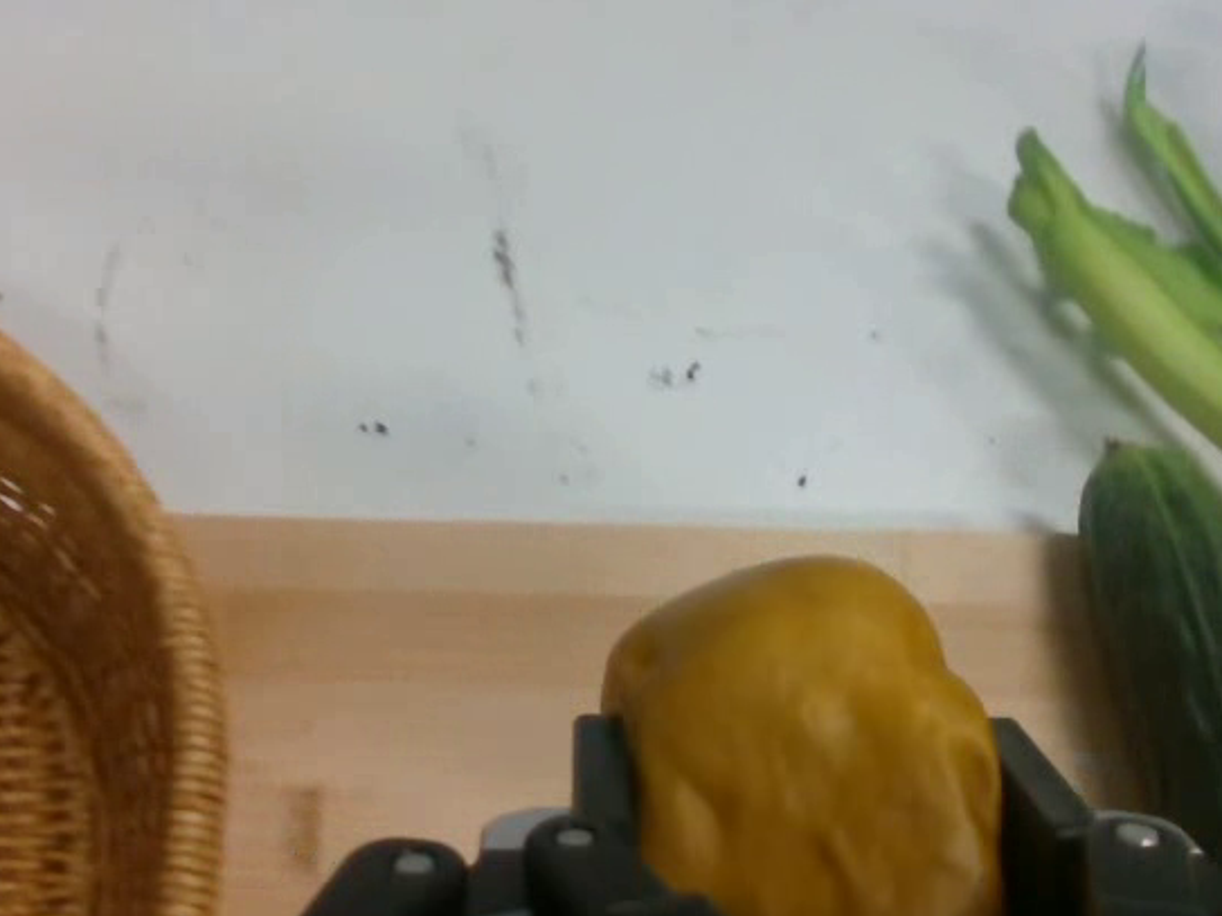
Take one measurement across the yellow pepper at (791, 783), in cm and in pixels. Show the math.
True size: about 4.0 cm
Endpoints: (642, 798), (998, 764)
Size in the image = sqrt((998 - 642)^2 + (798 - 764)^2) = 358 px
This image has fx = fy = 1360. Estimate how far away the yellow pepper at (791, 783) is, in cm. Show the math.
Depth = focal length * true size / size in the image = 1360 * 4.0 / 358 = 15.2 cm
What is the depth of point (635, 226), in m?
0.400
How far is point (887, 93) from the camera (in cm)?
41.6
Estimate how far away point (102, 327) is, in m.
0.388
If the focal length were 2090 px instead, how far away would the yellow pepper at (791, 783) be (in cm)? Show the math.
Depth = focal length * true size / size in the image = 2090 * 4.0 / 358 = 23.4 cm
